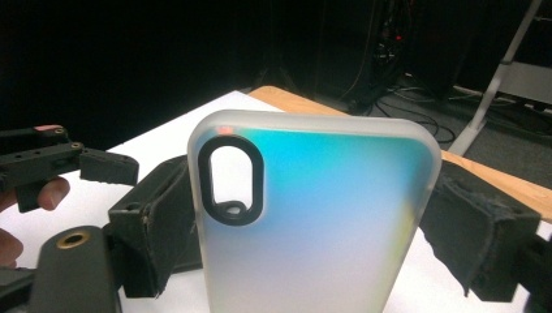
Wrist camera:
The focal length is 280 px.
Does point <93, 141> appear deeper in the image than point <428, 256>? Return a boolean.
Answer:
true
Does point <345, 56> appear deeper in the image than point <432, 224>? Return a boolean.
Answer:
true
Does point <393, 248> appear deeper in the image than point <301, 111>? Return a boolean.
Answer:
false
